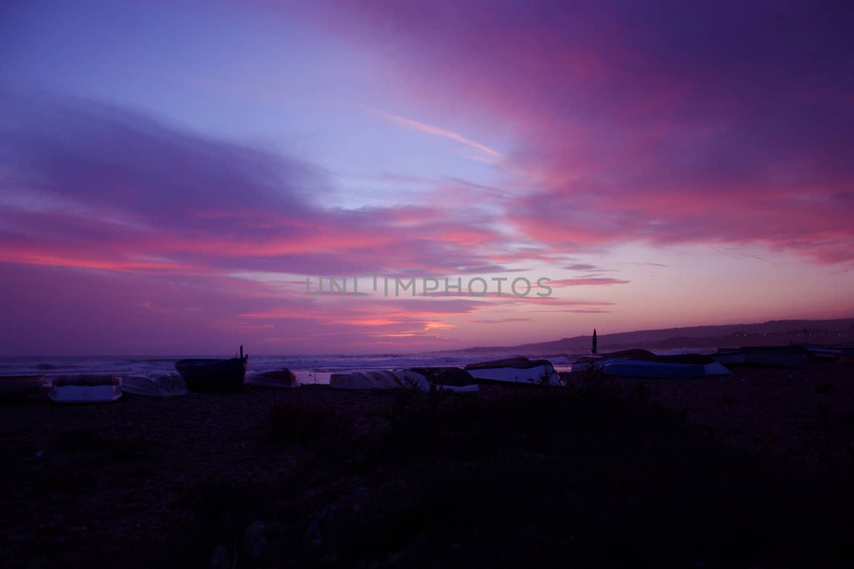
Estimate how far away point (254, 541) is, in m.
4.312
